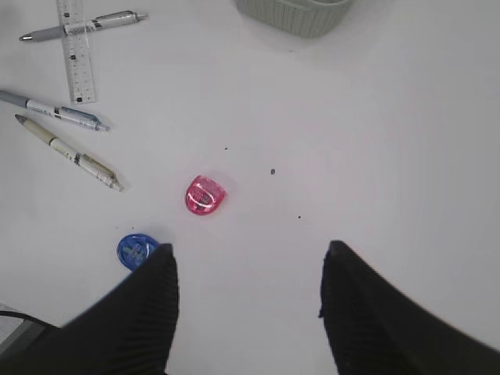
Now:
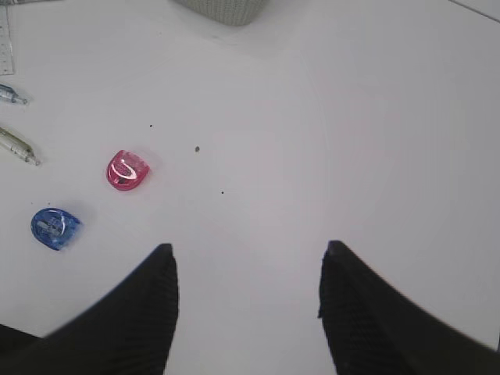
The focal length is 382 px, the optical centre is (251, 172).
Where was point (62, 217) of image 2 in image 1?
[147, 244]
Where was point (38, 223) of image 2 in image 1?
[124, 248]
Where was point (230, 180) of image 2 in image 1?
[307, 204]
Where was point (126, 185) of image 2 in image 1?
[204, 210]
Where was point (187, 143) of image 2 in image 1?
[262, 166]
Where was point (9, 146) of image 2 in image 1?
[95, 173]
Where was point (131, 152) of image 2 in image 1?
[208, 177]
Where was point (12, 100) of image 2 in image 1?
[96, 128]
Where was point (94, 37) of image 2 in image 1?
[169, 60]
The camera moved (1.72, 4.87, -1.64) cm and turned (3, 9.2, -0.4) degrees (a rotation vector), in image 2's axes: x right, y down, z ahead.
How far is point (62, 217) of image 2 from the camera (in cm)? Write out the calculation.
Same point in image 1: (147, 244)
Lens distortion: small
Corrected for the turn = (147, 244) rotated by (-3, -9.2, 0.4) degrees = (75, 269)
Shift in y = 269 - 217 = 52 px
Pixels from centre = 269 - 172 = 97 px
Depth = (focal length * move down - pixels from centre * move ahead) / shift = (382 * 4.87 - 97 * (-1.64)) / 52 = (1860.34 - (-159.08)) / 52 = 2019.42 / 52 = 38.8 cm
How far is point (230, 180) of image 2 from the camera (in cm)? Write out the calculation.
Same point in image 1: (307, 204)
Lens distortion: small
Corrected for the turn = (307, 204) rotated by (-3, -9.2, 0.4) degrees = (245, 224)
Shift in y = 224 - 180 = 44 px
Pixels from centre = 224 - 172 = 52 px
Depth = (focal length * move down - pixels from centre * move ahead) / shift = (382 * 4.87 - 52 * (-1.64)) / 44 = (1860.34 - (-85.28)) / 44 = 1945.62 / 44 = 44.2 cm
